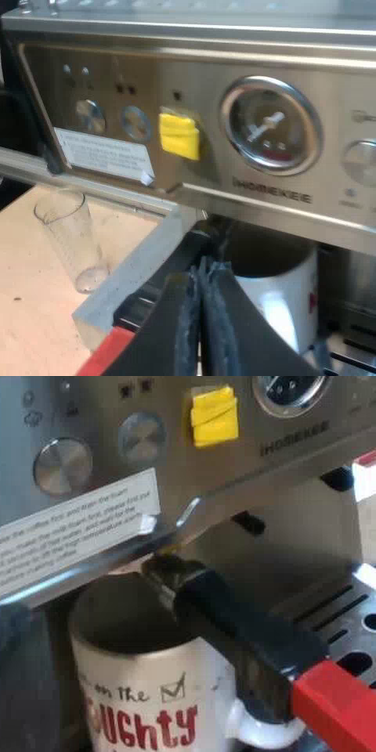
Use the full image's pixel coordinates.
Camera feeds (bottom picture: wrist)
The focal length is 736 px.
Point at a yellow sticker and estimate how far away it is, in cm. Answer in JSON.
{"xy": [213, 416], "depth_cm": 27.0}
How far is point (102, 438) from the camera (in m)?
0.245
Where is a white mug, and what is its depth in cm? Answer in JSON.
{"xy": [134, 699], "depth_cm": 35.0}
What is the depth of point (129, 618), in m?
0.371
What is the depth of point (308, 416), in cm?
31.2
